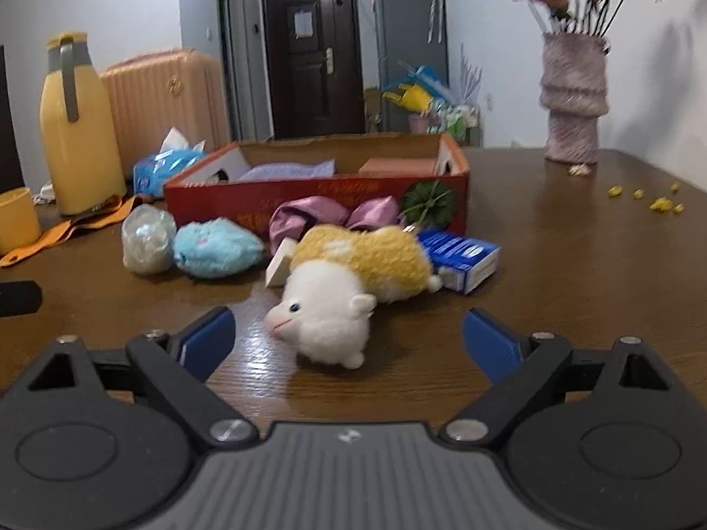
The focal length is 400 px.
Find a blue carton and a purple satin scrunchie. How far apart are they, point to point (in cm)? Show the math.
Blue carton: at (462, 260), depth ~ 30.8 cm
Purple satin scrunchie: at (297, 216), depth ~ 36.4 cm
Gap across the image ~ 14.1 cm
Depth gap = 36.4 - 30.8 = 5.6 cm
Straight-line distance = sqrt(gap across the image**2 + depth gap**2) = sqrt(14.1**2 + 5.6**2) = 15.2 cm
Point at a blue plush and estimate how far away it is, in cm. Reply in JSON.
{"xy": [219, 248], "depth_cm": 34.5}
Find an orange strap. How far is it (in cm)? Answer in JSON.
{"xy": [117, 209], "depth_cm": 56.7}
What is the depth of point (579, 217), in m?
0.43
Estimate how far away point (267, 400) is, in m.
0.22
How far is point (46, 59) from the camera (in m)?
2.57
